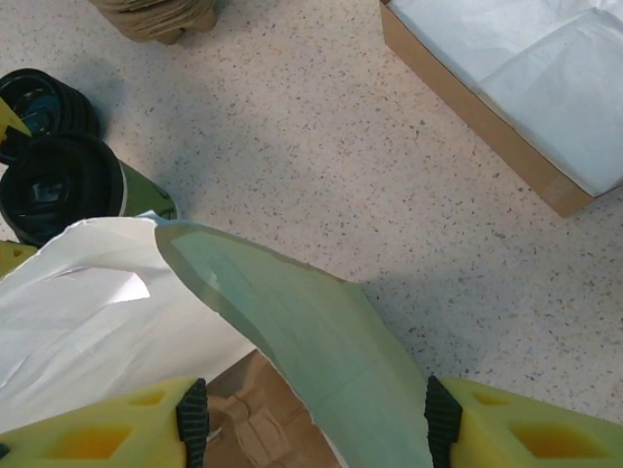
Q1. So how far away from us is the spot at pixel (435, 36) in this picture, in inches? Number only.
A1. 12.5

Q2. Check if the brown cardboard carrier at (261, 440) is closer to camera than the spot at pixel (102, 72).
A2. Yep.

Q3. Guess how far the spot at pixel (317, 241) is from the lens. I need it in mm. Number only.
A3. 361

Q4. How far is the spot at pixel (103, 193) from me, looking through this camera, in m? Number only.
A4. 0.281

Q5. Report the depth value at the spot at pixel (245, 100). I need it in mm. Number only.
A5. 400

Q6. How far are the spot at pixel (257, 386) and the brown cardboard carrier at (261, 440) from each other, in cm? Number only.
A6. 3.6

